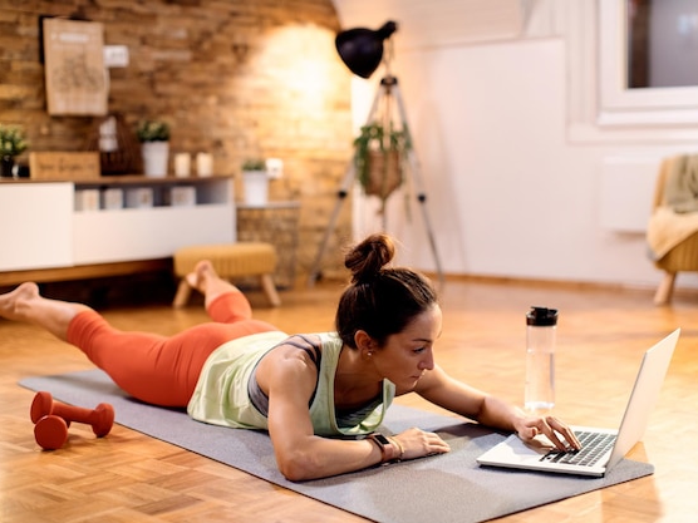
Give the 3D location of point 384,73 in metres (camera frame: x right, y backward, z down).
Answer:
(0.23, -7.24, -1.19)

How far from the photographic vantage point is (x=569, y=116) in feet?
21.2

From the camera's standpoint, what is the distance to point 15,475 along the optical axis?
2.72 metres

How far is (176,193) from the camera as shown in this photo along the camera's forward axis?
6194 millimetres

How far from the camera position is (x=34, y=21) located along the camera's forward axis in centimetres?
586

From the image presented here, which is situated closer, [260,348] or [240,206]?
[260,348]

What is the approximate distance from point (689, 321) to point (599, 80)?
69.8 inches

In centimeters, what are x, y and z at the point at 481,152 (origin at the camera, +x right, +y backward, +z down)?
(80, -688, -66)

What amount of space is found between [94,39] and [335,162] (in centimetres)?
194

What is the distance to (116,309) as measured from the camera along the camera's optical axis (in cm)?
594

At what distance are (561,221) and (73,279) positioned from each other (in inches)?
108

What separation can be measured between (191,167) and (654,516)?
4.75 metres

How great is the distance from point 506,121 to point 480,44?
49 cm

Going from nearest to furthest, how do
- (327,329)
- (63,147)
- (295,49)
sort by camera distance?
(327,329) → (63,147) → (295,49)

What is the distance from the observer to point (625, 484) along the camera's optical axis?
2.52m

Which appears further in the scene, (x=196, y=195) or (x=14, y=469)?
(x=196, y=195)

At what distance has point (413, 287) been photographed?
2.52m

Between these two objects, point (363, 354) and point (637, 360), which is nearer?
point (363, 354)

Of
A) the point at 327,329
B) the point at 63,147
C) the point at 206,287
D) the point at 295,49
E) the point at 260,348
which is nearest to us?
the point at 260,348

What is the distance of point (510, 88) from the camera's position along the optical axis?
22.0 ft

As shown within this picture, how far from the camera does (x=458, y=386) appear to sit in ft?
9.80

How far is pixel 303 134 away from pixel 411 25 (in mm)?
955

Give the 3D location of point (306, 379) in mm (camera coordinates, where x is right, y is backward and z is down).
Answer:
(-95, -2584, 266)
